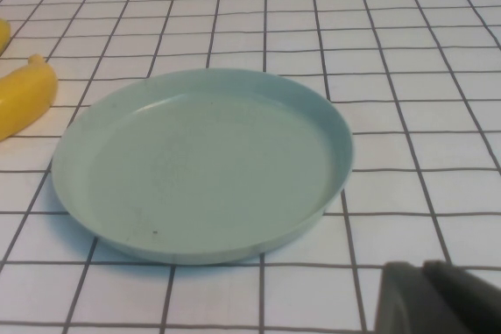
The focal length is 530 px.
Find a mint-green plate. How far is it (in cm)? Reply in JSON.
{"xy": [194, 167], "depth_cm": 36.8}
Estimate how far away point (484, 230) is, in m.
0.313
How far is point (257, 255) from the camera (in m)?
0.311
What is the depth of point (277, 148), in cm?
37.7
